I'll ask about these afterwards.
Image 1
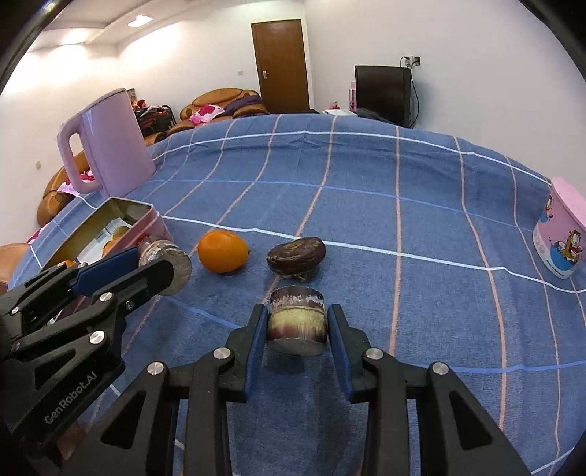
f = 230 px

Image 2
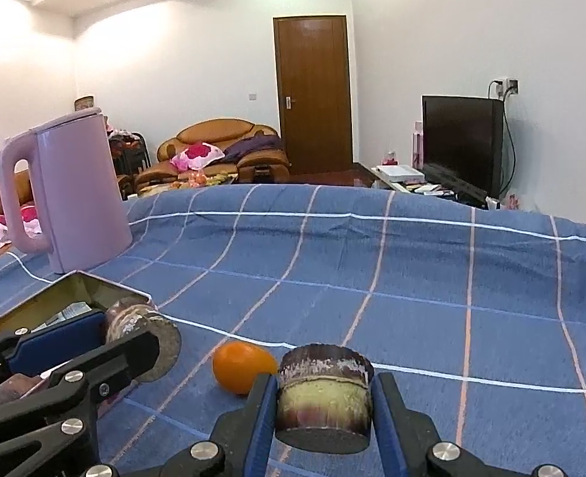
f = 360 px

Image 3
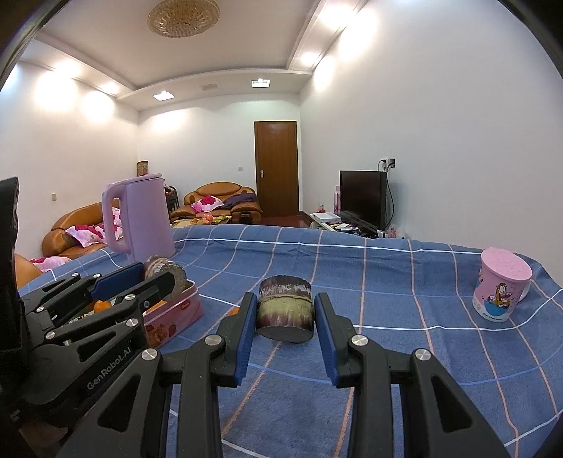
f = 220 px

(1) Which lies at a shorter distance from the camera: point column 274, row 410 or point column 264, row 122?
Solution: Point column 274, row 410
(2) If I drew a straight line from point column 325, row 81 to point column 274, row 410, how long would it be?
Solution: 338.9 cm
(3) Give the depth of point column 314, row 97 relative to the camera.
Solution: 295.8 cm
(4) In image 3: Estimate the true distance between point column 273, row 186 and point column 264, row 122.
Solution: 140.2 cm
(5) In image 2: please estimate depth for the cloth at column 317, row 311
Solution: 29.0 cm
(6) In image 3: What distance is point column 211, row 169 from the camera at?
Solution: 403.0 cm
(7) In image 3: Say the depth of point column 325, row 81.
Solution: 241.6 cm
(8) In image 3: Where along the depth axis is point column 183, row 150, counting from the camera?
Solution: 381.4 cm
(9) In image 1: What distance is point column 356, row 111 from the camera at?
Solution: 170.4 cm
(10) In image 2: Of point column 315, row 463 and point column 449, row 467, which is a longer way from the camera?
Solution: Point column 315, row 463
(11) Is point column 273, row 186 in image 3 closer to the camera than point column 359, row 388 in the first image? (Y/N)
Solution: N
